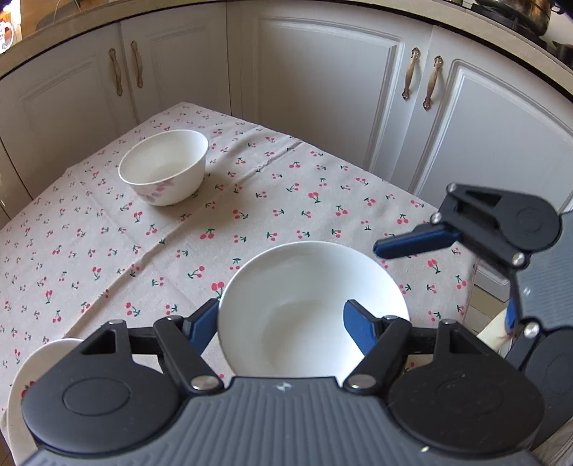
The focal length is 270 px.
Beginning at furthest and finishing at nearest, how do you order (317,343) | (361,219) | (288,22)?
1. (288,22)
2. (361,219)
3. (317,343)

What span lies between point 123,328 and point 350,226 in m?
0.24

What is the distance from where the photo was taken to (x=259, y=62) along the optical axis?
71.6cm

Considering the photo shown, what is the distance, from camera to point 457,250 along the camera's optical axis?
0.857ft

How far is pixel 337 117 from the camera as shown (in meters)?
0.71

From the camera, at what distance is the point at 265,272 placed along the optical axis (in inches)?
6.34

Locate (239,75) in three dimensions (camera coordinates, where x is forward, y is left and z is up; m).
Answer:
(0.795, 0.154, 0.576)

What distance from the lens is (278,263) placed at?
165 millimetres

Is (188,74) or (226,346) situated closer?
(226,346)

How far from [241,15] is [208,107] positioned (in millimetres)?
350

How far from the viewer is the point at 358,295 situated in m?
0.17

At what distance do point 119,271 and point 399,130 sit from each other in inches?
26.79

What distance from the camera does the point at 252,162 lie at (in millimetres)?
346

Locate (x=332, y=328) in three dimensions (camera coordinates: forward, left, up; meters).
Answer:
(0.166, -0.032, -0.057)

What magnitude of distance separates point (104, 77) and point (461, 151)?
0.92m

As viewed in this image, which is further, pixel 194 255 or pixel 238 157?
pixel 238 157

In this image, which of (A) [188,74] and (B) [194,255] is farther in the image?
(A) [188,74]

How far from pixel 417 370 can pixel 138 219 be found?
0.31 metres

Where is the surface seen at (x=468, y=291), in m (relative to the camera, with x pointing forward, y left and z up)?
(0.228, -0.194, -0.053)

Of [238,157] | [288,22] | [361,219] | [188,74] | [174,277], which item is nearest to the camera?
[174,277]

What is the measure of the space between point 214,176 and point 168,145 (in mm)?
77

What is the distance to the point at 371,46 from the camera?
0.50 m

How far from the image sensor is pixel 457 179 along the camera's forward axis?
1.889ft
